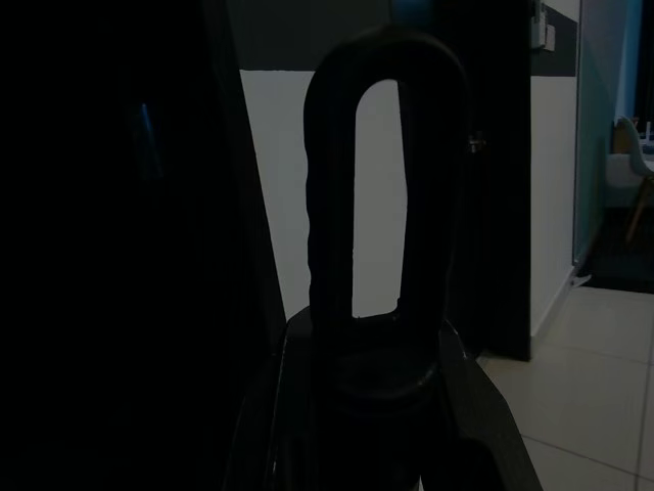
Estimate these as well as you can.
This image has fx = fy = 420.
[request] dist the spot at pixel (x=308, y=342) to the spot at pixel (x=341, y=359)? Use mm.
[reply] about 8 millimeters
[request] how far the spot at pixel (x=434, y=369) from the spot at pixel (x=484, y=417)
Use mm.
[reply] about 11 millimeters
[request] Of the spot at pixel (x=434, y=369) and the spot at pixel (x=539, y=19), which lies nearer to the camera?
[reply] the spot at pixel (x=434, y=369)
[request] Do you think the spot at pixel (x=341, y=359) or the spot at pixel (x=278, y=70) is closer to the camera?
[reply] the spot at pixel (x=341, y=359)
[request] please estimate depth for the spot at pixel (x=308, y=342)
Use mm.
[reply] about 76 millimeters
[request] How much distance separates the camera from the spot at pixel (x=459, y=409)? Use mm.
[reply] about 65 millimeters
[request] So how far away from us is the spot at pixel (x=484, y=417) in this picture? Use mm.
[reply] about 65 millimeters
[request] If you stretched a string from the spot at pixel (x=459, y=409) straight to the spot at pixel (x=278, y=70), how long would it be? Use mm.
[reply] about 486 millimeters
